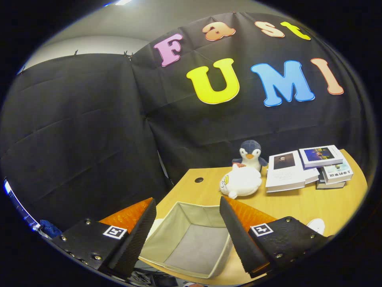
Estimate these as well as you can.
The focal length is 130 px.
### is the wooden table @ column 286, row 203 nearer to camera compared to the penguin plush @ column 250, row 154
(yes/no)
yes

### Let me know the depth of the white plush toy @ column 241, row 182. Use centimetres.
Looks like 48.8 cm.

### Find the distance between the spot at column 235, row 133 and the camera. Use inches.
Around 31.3 in.

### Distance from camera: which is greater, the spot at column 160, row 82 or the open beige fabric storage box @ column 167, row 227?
The spot at column 160, row 82 is deeper.

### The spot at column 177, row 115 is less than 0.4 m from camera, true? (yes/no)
no

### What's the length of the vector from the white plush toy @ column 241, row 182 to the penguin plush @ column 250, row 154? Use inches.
Roughly 6.2 in.

